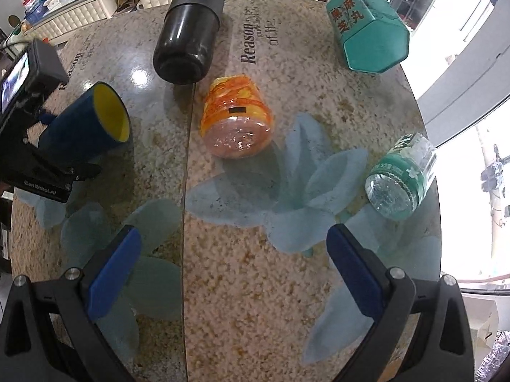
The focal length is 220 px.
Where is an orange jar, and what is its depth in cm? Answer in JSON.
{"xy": [236, 122], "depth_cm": 17.3}
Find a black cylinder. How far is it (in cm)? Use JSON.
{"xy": [185, 44], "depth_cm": 20.8}
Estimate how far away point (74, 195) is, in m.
0.226
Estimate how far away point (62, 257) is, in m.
0.201
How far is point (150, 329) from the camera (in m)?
0.176
